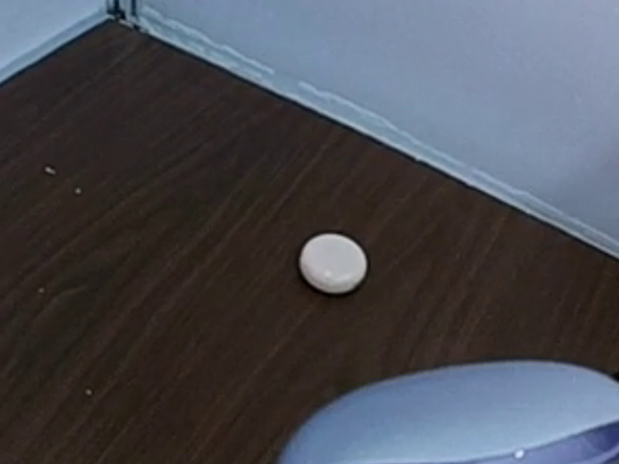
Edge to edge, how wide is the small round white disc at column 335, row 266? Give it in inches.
1.9 inches.

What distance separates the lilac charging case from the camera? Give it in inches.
3.8 inches.

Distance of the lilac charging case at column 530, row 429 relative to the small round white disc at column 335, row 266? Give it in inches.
16.4 inches.

